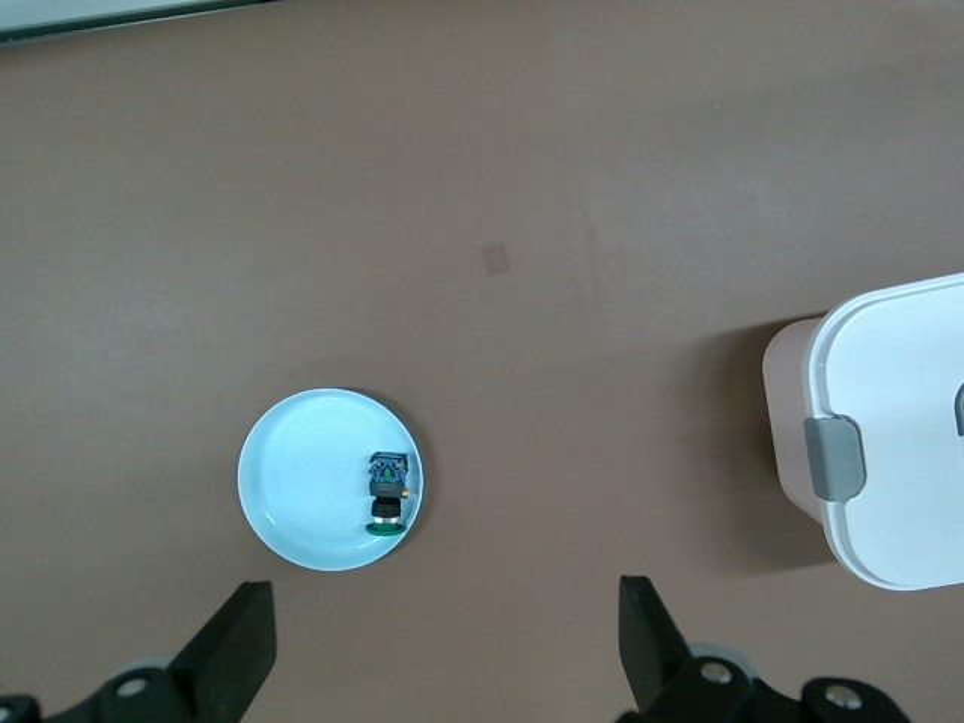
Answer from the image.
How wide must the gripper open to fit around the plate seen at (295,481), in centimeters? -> About 18.7 cm
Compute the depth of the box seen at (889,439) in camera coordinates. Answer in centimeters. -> About 44.3 cm
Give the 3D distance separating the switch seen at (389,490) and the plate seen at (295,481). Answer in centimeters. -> About 10.6 cm
